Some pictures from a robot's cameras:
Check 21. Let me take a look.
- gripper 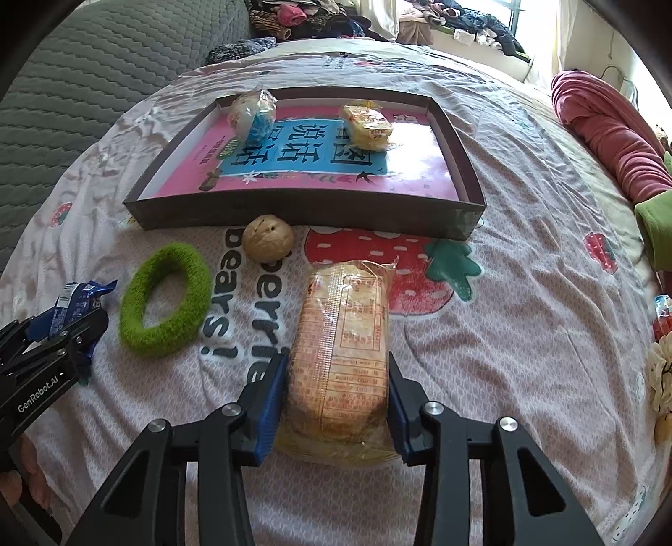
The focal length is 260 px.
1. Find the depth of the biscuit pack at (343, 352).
Approx. 96 mm.
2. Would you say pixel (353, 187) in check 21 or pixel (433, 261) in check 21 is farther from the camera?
Pixel (353, 187) in check 21.
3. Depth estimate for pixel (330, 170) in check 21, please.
Approx. 201 mm.
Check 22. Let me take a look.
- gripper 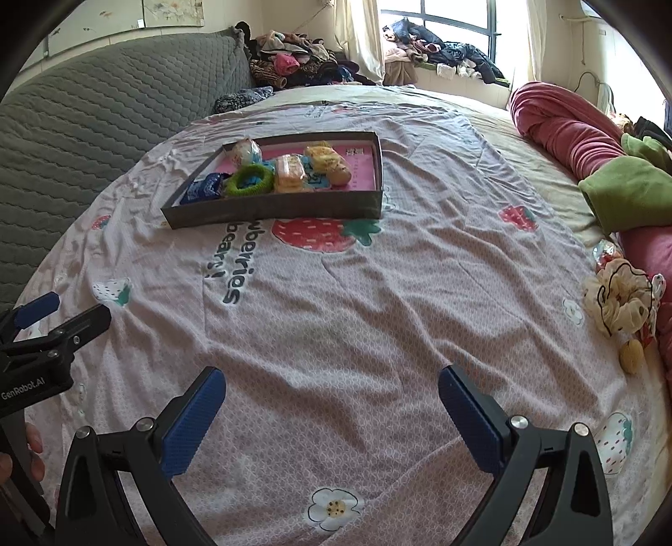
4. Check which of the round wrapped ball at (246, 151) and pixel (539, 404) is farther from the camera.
The round wrapped ball at (246, 151).
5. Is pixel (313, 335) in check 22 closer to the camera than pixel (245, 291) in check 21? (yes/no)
No.
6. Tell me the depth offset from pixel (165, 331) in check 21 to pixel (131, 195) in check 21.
Approx. 49 mm.
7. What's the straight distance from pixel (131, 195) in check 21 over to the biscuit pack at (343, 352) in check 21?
Approx. 230 mm.
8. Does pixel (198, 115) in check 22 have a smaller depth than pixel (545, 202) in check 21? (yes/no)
No.
